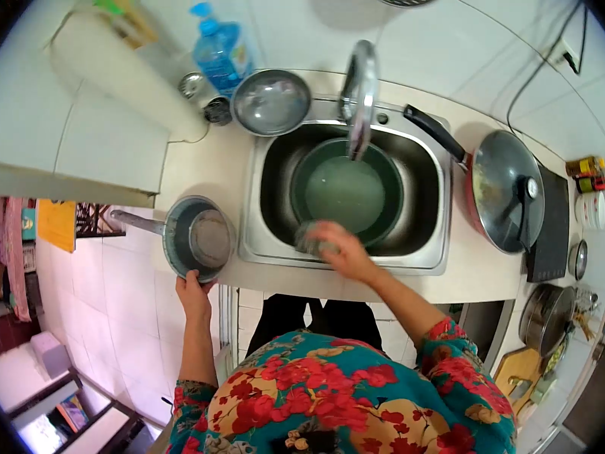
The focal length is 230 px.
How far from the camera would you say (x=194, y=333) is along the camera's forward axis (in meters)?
0.363

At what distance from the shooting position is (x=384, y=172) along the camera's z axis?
1.850ft

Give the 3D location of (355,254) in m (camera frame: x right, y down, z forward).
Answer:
(0.092, 0.048, 0.394)

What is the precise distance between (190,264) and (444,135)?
603 mm

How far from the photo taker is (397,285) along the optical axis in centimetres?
36.8

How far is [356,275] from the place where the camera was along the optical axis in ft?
1.290

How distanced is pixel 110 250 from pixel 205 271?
1325 millimetres

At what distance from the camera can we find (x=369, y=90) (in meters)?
0.195

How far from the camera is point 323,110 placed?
1.412 ft

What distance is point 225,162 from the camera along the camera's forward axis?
0.501 metres

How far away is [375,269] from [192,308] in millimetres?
343

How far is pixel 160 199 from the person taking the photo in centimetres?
51.2

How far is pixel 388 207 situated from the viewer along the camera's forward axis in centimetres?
57.4

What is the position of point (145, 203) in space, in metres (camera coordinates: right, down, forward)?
(-0.392, -0.059, 0.484)

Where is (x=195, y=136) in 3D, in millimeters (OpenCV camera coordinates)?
(-266, -225, 501)
